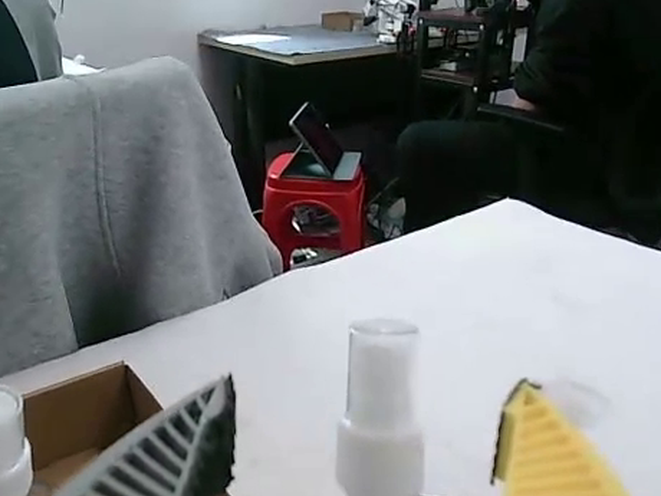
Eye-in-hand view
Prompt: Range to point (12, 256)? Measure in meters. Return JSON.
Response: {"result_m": 0.430}

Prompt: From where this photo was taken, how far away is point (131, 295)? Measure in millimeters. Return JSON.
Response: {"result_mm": 532}

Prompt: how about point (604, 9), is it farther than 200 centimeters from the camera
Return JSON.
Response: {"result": false}

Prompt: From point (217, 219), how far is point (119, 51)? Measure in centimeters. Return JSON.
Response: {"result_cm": 213.2}

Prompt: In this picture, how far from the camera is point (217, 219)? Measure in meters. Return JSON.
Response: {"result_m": 0.546}

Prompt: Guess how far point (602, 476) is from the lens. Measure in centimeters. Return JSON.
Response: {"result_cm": 9.3}

